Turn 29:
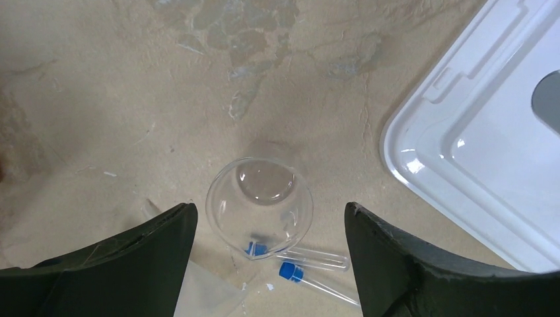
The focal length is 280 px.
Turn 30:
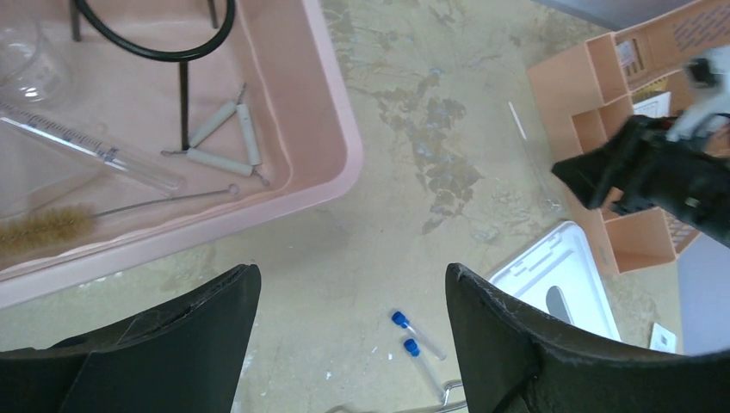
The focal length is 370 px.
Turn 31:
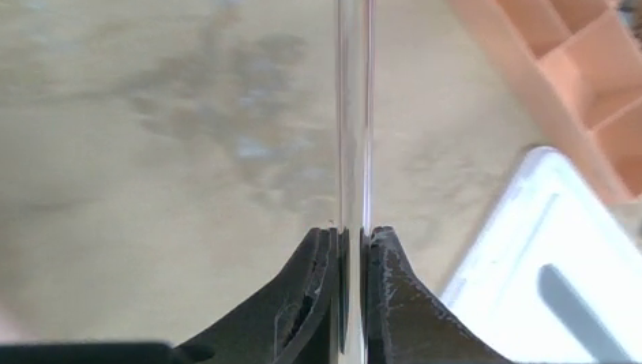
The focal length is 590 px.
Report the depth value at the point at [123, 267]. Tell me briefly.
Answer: Maybe 34.2 cm.
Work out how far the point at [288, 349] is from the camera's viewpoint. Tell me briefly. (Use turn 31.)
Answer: Estimated at 7.6 cm.
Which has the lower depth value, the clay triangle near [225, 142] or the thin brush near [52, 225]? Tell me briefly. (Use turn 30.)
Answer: The thin brush is closer to the camera.
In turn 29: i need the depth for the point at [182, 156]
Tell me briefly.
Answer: It's 21.6 cm away.
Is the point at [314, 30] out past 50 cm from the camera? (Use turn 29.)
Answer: No.
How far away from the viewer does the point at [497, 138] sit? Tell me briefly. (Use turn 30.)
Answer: The point at [497, 138] sits about 49.2 cm away.
